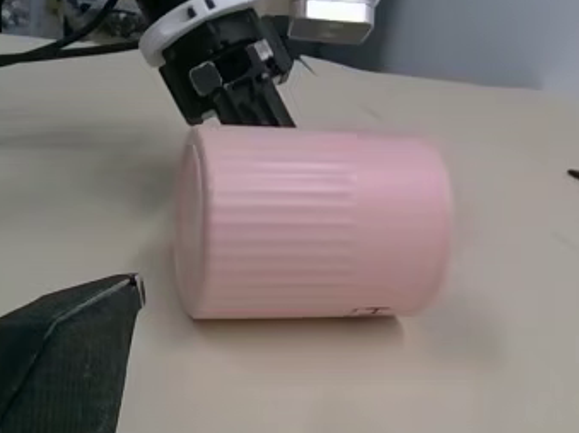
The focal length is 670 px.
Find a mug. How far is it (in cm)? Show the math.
Pixel: (313, 244)
Edges: (313, 132), (313, 317)
Apparent size = 317 - 132 = 185 px
Real size ~ 7.2 cm
Distance = focal length * real size / apparent size = 670 * 7.2 / 185 = 26.1 cm
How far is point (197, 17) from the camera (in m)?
0.297
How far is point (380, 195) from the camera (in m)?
0.254
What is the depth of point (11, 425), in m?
0.062
